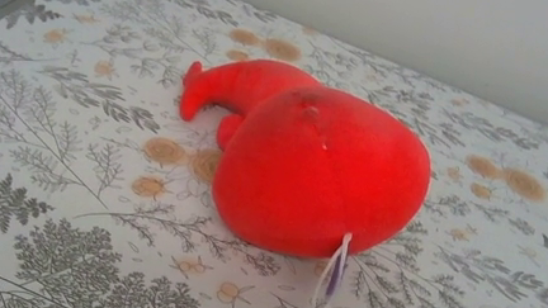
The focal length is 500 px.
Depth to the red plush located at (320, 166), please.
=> 26.2 centimetres.
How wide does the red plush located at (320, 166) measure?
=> 10.2 centimetres.
